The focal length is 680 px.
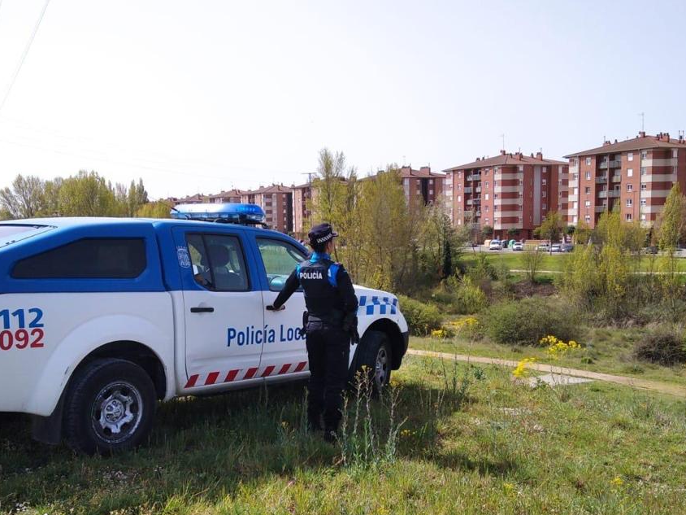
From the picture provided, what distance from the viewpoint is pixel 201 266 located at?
610 cm

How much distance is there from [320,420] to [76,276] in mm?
2591

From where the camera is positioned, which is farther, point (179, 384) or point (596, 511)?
point (179, 384)

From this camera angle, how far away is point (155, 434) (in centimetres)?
577

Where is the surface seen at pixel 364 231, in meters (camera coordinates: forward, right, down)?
(50.61, 1.53, -1.89)

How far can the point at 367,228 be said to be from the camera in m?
50.5

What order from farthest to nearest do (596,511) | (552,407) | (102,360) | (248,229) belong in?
(552,407) > (248,229) > (102,360) > (596,511)

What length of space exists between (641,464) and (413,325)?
27.4 metres

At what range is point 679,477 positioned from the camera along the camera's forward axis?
572 centimetres

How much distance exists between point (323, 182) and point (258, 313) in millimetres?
47519

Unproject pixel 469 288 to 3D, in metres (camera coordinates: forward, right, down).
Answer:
(47.45, 8.55, 2.13)

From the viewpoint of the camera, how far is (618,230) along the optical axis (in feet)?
171

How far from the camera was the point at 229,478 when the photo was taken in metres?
4.65

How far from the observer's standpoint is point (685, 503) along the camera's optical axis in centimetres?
479

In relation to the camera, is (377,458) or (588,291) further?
(588,291)

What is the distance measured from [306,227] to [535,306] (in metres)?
27.0

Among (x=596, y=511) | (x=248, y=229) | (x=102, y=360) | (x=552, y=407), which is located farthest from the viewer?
(x=552, y=407)

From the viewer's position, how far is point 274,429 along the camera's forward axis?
5.97 metres

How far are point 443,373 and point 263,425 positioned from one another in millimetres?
4418

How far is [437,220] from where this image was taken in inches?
2209

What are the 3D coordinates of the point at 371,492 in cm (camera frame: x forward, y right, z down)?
(442, 19, 153)

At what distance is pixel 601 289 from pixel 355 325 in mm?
46675

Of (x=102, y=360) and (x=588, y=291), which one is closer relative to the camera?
(x=102, y=360)
